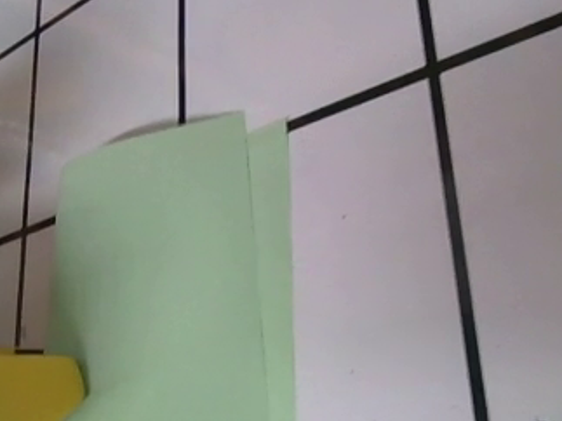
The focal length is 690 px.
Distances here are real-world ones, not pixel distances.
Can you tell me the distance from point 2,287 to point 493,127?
0.228 metres

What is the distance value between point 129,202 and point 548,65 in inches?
6.25

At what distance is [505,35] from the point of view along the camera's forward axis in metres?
0.175

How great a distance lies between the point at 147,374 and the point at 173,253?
42mm

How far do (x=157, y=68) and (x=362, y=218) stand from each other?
4.66 inches

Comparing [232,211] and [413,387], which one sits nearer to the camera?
[413,387]

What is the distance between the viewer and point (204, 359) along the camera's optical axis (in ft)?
0.721

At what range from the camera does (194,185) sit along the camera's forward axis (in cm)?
24.1

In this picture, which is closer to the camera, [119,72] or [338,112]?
[338,112]

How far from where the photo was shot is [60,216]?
27.9 centimetres

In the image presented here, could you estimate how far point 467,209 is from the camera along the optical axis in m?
0.172

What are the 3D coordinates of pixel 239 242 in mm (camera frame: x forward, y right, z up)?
(221, -13, -10)

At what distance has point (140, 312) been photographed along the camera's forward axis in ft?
0.801

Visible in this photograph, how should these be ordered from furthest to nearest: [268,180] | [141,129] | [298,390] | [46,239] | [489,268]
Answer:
[46,239] → [141,129] → [268,180] → [298,390] → [489,268]

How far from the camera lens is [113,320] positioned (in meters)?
0.252

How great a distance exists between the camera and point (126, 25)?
0.949 feet

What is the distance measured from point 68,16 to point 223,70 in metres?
0.116

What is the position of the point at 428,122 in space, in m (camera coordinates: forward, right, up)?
(0.184, 0.040, 0.024)

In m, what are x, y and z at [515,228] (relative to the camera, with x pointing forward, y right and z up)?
(0.162, 0.057, -0.004)

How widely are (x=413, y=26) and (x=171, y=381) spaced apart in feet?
0.442

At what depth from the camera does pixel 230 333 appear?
0.706 ft

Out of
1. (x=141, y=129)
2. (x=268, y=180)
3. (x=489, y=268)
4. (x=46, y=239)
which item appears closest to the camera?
(x=489, y=268)

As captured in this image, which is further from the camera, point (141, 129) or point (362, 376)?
point (141, 129)
